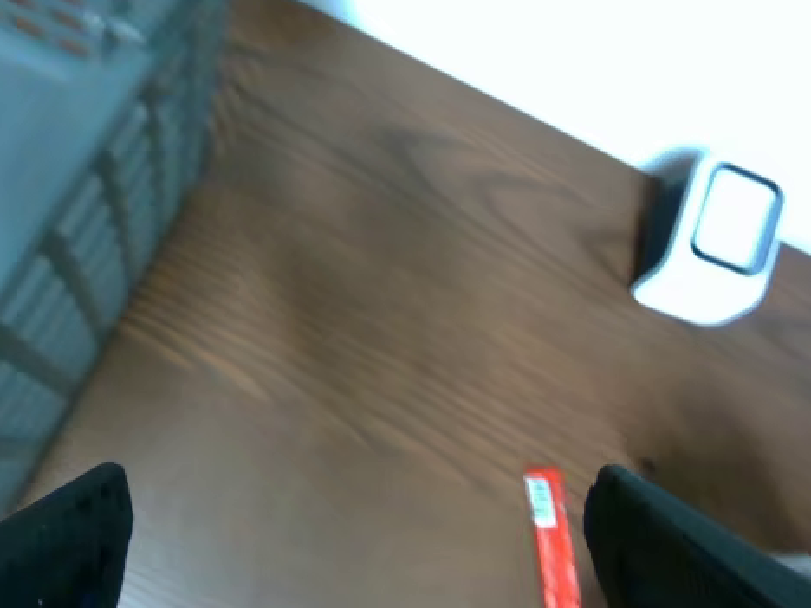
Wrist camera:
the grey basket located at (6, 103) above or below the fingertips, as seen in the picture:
above
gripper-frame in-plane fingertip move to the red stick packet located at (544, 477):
right by 5.8 inches, down by 9.7 inches
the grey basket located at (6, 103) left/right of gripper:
left
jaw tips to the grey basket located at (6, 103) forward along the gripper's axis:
14.4 inches
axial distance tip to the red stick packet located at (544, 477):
10.2 inches
